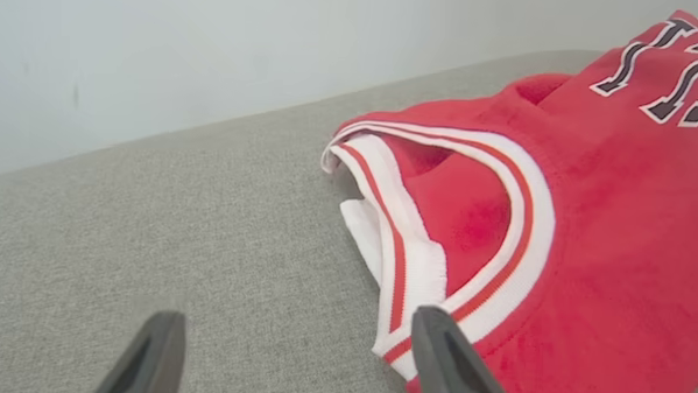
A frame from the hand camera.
front-most of the spot at 555,125, the spot at 457,295 ... the spot at 457,295
farther from viewpoint the spot at 138,165 vs the spot at 471,130 ... the spot at 138,165
the spot at 350,349 → the spot at 408,296 length ... 3 cm
the spot at 408,296 camera distance ... 17 cm
